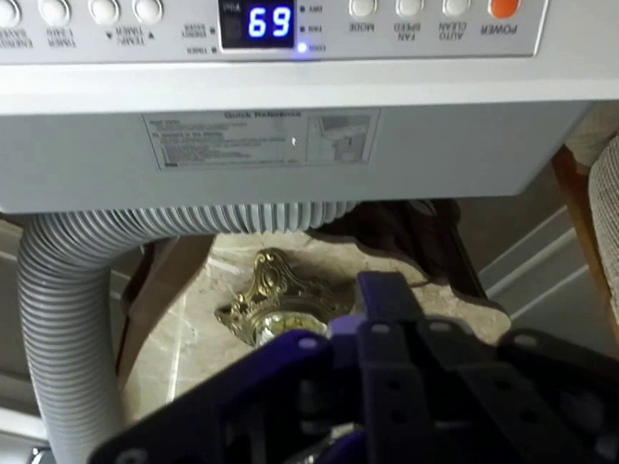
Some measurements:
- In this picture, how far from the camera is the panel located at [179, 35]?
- 0.281 m
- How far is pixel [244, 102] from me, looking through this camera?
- 0.304 m
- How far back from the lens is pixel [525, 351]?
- 0.119 m
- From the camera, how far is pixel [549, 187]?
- 1.503 m
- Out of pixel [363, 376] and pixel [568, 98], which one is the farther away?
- Pixel [568, 98]
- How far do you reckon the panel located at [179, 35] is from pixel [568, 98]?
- 0.231 m
